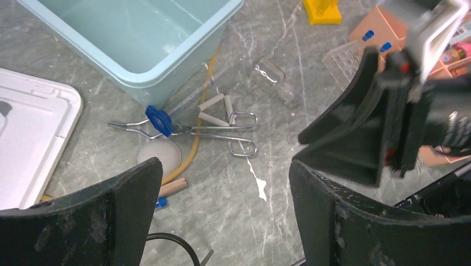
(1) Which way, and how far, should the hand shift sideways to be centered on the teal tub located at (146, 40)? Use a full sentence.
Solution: The TCP must translate sideways to align with the teal tub, by 0.157 metres to the left.
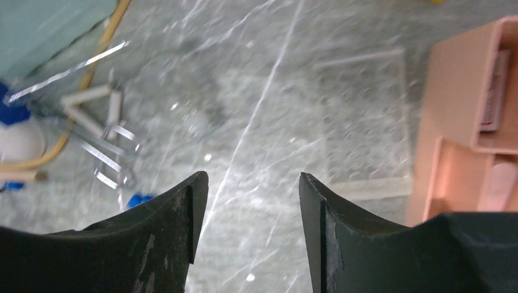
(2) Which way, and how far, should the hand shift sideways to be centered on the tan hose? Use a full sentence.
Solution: The TCP must translate sideways to align with the tan hose, by 0.327 metres to the left.
